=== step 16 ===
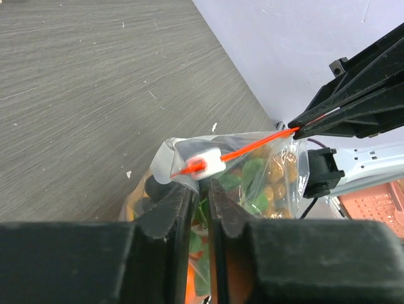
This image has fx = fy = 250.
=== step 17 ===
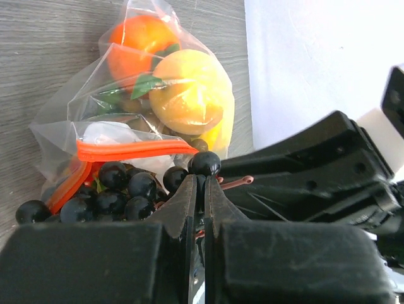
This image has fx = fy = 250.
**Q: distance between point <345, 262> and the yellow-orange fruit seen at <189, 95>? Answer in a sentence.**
It's about 8.2 inches.

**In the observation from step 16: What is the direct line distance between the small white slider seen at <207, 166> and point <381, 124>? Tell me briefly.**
Straight line: 6.6 inches.

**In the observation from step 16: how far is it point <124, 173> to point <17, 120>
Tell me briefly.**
Approximately 5.0 inches.

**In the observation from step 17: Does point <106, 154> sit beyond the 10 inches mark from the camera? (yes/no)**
no

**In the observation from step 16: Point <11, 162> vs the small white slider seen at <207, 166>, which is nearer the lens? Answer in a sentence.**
The small white slider seen at <207, 166> is the nearer one.

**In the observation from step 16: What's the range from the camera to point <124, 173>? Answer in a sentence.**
It's 12.4 inches away.

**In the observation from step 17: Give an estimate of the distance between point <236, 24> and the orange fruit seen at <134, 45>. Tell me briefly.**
Straight line: 15.9 inches.

